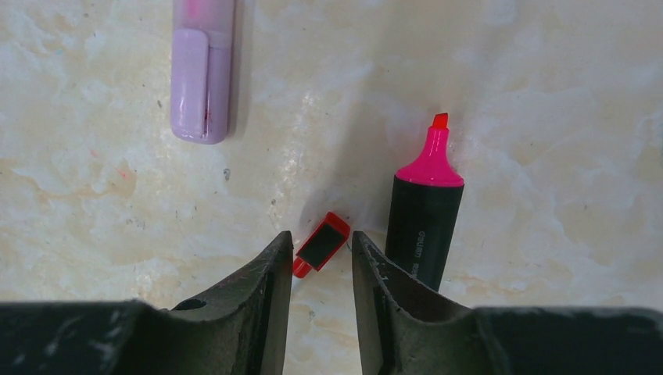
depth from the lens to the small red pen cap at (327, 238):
0.148 m
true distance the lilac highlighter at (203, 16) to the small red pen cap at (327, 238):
0.101 m
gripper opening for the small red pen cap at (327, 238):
0.014 m
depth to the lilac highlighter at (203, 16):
0.127 m
